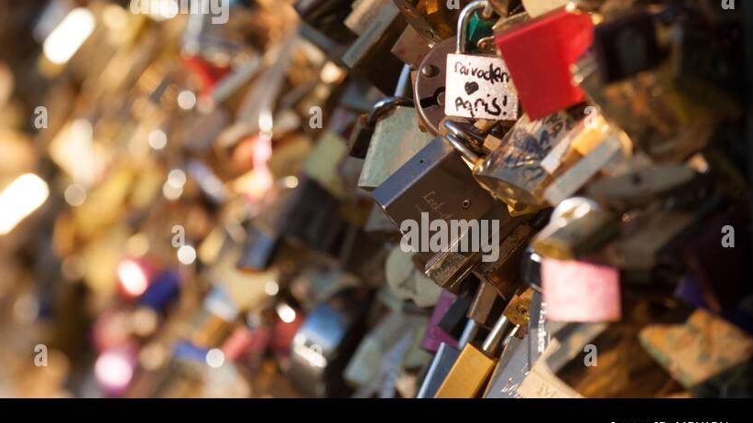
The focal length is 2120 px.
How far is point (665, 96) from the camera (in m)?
0.879
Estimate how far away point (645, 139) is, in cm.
88.5
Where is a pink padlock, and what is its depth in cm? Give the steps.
Location: (581, 290)
Opposite edges: (543, 278), (621, 304)
Apparent size = sqrt((621 - 543)^2 + (304 - 278)^2) = 82 px
Physical size ≈ 3.5 cm
Distance = focal length * physical size / apparent size = 2120 * 3.5 / 82 = 90.5 cm
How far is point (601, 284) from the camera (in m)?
0.908
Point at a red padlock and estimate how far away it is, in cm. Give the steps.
Location: (547, 59)
Opposite edges: (531, 118), (560, 9)
Apparent size = sqrt((560 - 531)^2 + (118 - 9)^2) = 113 px
Physical size ≈ 5.0 cm
Distance = focal length * physical size / apparent size = 2120 * 5.0 / 113 = 93.8 cm
